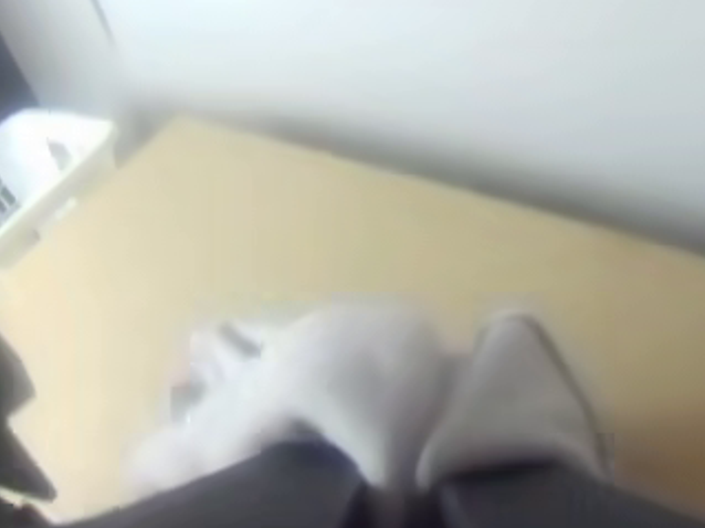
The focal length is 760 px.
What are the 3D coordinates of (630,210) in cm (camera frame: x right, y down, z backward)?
(27.7, -5.2, -72.1)

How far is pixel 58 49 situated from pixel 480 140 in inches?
38.93

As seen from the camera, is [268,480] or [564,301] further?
[564,301]

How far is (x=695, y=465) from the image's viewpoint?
435 millimetres

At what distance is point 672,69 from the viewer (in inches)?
22.82

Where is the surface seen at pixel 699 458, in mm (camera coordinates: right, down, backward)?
(219, 126, -437)

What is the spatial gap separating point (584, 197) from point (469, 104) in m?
0.15

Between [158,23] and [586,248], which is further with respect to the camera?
[158,23]

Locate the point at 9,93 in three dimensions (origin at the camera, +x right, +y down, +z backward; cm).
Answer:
(-82.5, -39.7, -165.6)

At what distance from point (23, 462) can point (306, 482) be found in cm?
41.8

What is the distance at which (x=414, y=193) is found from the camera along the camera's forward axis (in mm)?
700

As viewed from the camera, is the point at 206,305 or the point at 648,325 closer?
the point at 648,325

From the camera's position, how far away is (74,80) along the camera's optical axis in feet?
4.73

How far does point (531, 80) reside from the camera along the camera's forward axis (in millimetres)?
694

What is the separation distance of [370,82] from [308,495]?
31.99 inches

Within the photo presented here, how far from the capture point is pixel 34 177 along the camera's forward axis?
119.1 cm

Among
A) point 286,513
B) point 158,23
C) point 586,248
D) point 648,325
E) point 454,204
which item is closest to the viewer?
point 286,513

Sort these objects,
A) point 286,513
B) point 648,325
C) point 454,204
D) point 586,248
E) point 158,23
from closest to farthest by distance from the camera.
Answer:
1. point 286,513
2. point 648,325
3. point 586,248
4. point 454,204
5. point 158,23

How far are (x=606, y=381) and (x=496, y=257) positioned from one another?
6.06 inches

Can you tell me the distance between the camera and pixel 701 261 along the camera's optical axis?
547 mm

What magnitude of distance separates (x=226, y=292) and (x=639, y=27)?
42.5cm

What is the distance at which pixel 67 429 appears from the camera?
0.61 meters

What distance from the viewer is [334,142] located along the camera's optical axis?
0.98 m
